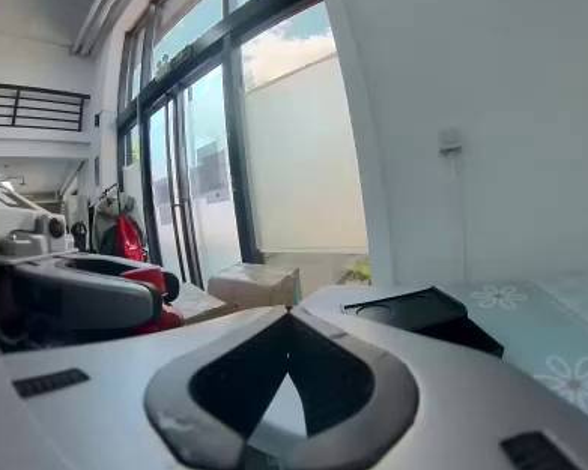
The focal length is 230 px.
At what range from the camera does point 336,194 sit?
4.362ft

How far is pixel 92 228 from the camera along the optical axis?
2157mm

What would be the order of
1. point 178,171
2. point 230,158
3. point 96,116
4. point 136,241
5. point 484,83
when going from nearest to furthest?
point 484,83
point 230,158
point 178,171
point 136,241
point 96,116

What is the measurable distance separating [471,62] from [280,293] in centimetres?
132.1

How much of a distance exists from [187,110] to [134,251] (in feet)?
5.22

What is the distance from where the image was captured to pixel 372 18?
0.71 metres

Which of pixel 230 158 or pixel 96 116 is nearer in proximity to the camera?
pixel 230 158

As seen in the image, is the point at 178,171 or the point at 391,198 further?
the point at 178,171

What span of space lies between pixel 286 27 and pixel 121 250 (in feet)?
8.52

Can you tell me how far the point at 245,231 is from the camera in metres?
1.68

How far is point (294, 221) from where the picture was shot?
5.005 ft

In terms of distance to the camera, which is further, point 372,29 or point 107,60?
point 107,60

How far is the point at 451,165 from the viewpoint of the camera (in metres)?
0.72

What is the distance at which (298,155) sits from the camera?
140.4cm

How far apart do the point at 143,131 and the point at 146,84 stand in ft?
2.10

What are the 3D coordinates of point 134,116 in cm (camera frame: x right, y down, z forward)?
(-215.5, -152.9, 239.8)

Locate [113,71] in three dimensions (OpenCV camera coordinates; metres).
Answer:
(-2.984, -2.566, 2.508)

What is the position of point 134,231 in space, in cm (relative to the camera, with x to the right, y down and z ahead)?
(-179.0, 0.9, 225.7)

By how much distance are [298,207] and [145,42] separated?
3361mm

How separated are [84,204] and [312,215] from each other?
4175 mm

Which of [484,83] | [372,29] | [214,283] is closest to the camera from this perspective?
[484,83]

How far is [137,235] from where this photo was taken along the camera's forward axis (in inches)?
89.90

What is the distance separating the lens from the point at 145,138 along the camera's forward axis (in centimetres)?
230.1
